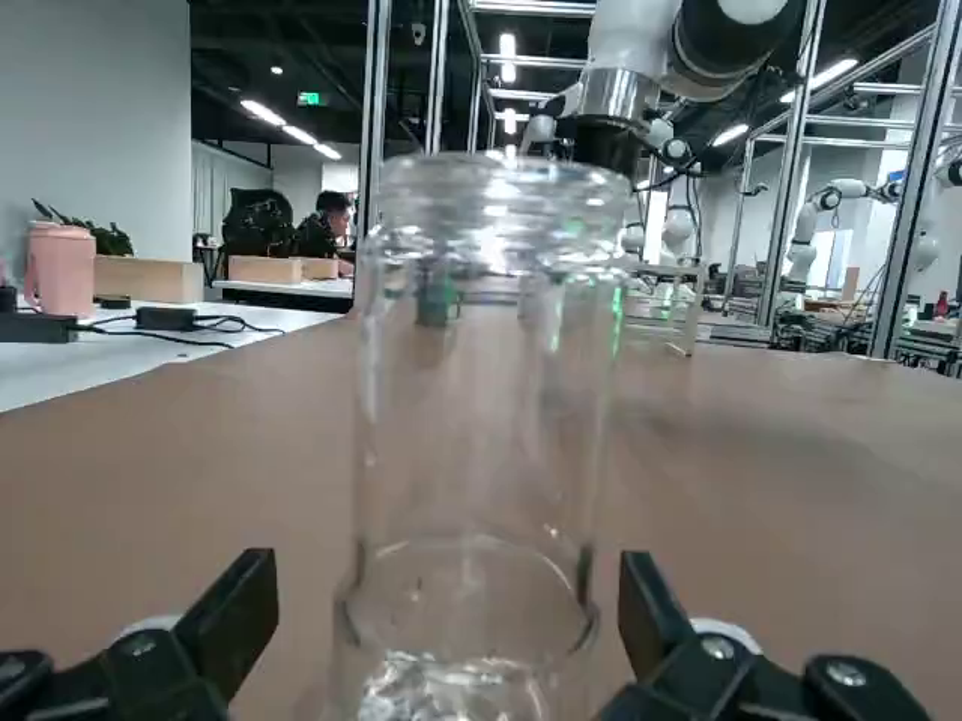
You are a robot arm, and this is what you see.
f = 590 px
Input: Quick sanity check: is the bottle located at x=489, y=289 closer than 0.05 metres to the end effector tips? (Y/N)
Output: N
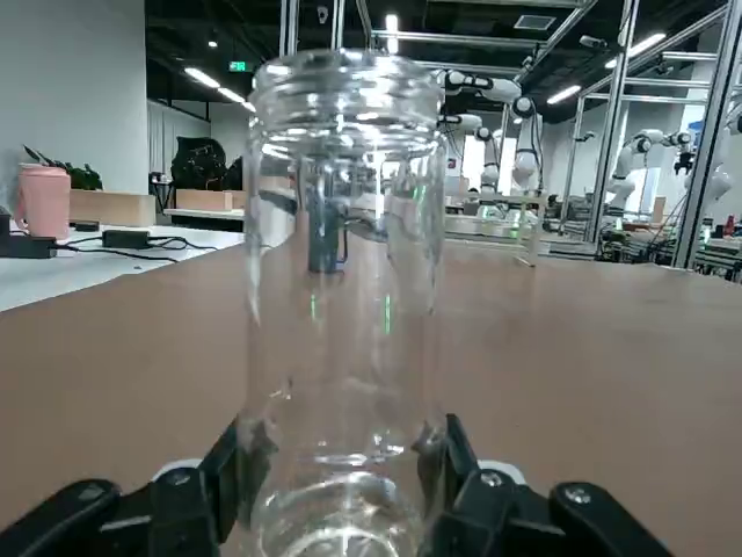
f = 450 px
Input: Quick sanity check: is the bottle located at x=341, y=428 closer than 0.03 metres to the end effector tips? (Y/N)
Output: N
